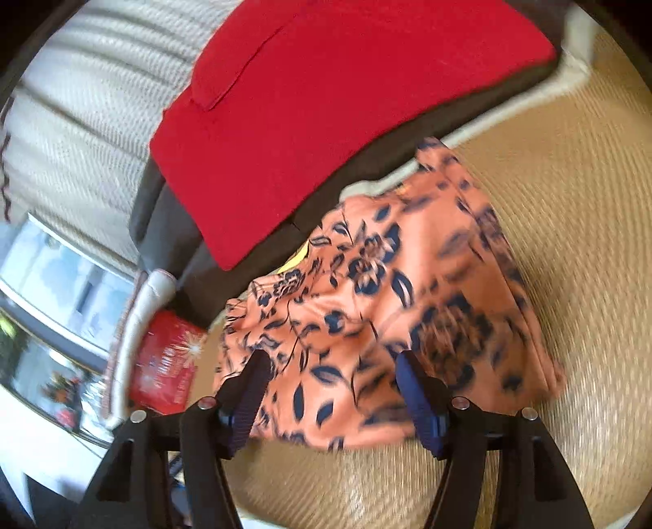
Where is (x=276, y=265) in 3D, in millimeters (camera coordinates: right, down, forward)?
(-117, -37, 561)

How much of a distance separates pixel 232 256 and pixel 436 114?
527 mm

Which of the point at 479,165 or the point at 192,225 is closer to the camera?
the point at 479,165

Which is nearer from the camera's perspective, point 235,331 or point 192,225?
point 235,331

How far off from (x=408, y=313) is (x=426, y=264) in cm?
3.9

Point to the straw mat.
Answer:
(571, 203)

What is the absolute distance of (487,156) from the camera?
0.229m

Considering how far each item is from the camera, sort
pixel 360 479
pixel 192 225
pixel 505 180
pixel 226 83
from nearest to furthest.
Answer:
1. pixel 360 479
2. pixel 505 180
3. pixel 226 83
4. pixel 192 225

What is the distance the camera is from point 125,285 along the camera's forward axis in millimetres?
1055

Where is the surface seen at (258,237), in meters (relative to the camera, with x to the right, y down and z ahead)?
(-0.153, -0.095, 0.526)

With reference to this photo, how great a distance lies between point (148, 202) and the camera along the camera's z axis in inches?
25.82

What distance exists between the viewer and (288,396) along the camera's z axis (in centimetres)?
22.1

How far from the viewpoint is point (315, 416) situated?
18.6 centimetres

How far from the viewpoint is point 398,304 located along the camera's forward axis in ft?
0.612

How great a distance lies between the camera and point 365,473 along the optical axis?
156mm

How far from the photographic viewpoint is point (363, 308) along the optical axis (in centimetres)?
21.8

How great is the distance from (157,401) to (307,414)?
24.67 inches

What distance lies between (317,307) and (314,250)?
0.298 feet
